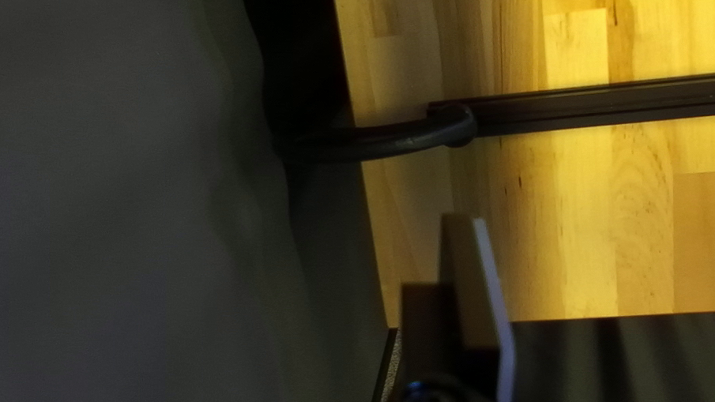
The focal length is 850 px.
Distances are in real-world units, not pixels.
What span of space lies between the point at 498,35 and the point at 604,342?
222 millimetres

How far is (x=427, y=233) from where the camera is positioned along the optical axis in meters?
0.552

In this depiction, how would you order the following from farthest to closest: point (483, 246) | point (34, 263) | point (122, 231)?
point (122, 231), point (34, 263), point (483, 246)

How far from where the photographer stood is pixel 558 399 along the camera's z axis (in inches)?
22.88

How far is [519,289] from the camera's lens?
1.818ft

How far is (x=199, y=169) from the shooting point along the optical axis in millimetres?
528

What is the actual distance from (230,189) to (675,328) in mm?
312

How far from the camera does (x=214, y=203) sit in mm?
541

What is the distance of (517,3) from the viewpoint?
484mm

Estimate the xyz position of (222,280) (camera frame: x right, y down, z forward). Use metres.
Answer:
(-0.087, 0.052, 0.539)

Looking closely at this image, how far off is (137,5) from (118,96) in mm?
64

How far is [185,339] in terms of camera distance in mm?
487

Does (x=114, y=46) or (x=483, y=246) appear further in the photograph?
(x=114, y=46)

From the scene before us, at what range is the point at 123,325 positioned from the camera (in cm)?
42.9

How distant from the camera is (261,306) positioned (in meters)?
0.593

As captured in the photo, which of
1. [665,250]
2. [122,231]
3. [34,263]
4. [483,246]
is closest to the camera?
[483,246]

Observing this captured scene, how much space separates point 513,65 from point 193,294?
235 mm

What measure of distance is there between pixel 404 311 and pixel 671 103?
406mm

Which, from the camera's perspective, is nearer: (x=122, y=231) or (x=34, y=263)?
(x=34, y=263)

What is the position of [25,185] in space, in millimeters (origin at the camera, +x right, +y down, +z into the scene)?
(-145, -6, 371)

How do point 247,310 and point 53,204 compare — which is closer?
point 53,204

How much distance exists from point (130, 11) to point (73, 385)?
208 mm

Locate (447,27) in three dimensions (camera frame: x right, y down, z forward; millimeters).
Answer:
(53, -101, 496)
